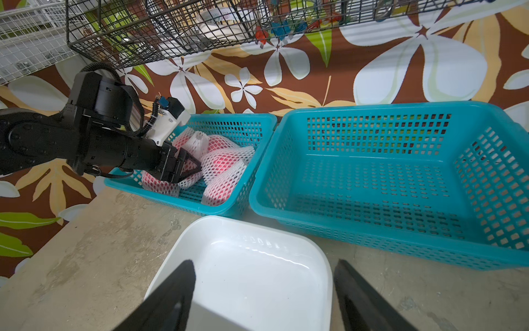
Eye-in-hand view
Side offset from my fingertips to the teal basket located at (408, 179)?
Right 0.275 metres.

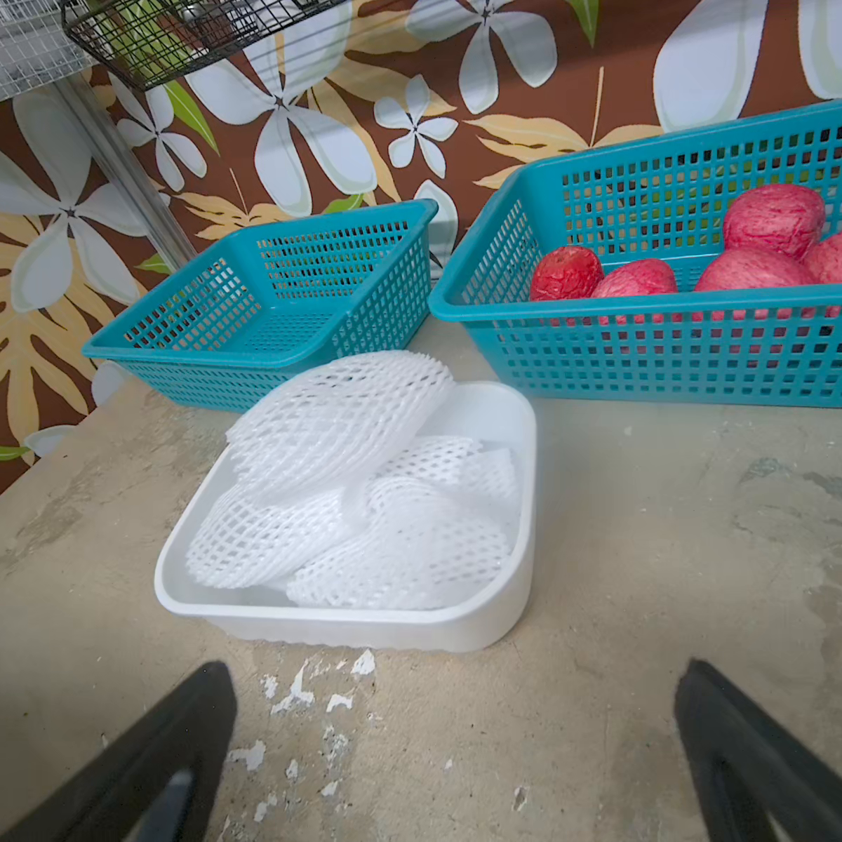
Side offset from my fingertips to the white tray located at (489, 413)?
Right 0.024 metres.

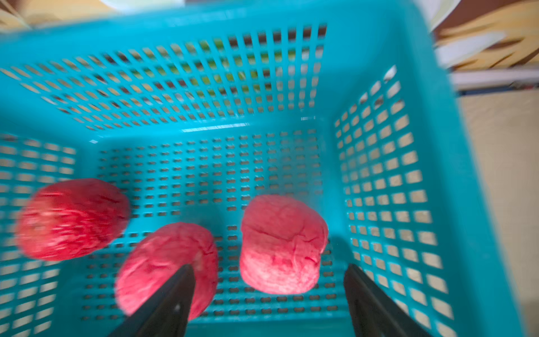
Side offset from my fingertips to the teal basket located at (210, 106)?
Left 0.060 metres.

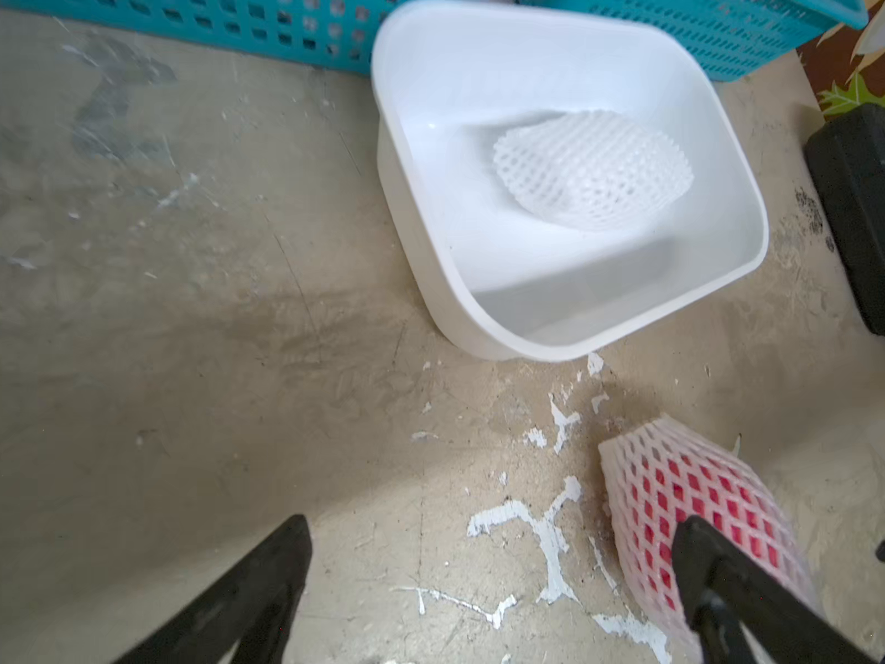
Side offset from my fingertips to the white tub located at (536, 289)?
Right 0.026 metres.

